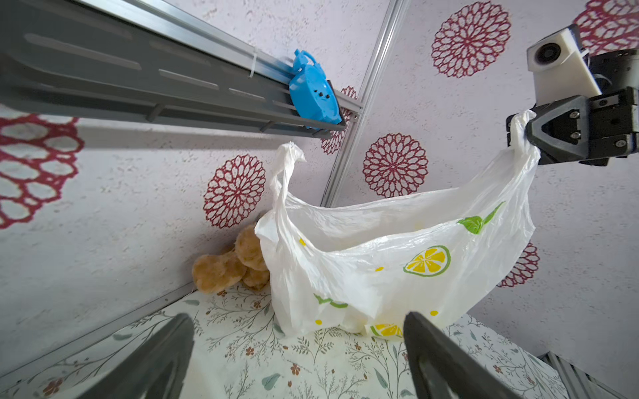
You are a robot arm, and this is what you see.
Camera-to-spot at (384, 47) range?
~69.9 cm
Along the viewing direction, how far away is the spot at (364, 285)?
~30.4 cm
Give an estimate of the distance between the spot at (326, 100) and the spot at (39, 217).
~42.8 cm
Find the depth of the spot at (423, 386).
~8.6 cm
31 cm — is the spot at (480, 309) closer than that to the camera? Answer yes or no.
no
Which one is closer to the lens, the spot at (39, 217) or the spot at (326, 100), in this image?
the spot at (39, 217)
